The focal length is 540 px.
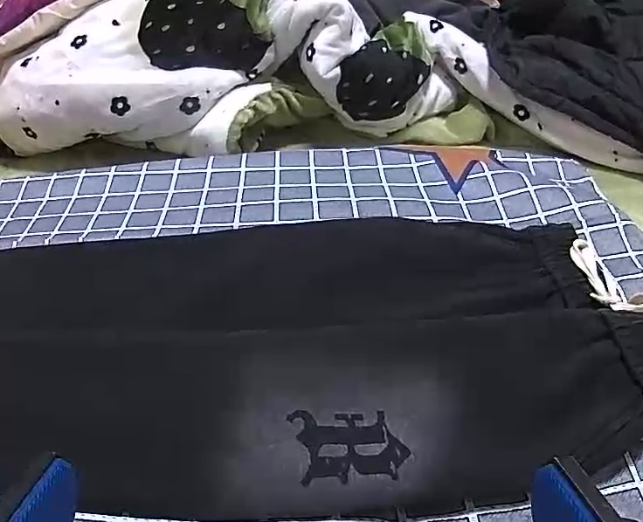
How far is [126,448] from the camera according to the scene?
0.30 m

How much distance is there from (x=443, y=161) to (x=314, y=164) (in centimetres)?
16.2

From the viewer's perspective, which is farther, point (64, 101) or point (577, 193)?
point (64, 101)

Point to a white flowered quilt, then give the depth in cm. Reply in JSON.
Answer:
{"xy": [207, 70], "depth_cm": 67.1}

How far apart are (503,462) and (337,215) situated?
33.9 cm

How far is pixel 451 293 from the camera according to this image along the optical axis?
17.68 inches

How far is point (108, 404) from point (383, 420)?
179 mm

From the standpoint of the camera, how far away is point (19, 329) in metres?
0.41

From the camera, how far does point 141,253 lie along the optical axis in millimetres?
501

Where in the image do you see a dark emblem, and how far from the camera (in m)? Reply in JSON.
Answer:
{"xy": [349, 447], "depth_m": 0.305}

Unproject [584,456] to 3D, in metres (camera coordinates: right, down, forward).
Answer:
(0.168, 0.120, 0.295)

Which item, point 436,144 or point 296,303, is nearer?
point 296,303

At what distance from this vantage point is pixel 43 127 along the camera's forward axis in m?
0.67

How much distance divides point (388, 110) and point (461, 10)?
341 millimetres

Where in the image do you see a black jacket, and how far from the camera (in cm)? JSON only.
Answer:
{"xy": [626, 78], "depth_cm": 68.7}

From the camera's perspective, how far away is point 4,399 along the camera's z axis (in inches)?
12.73

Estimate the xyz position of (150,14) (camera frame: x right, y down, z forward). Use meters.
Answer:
(-0.227, -0.339, 0.652)

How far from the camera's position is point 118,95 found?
0.64 metres

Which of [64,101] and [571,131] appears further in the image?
[571,131]

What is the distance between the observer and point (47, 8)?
2.172 ft
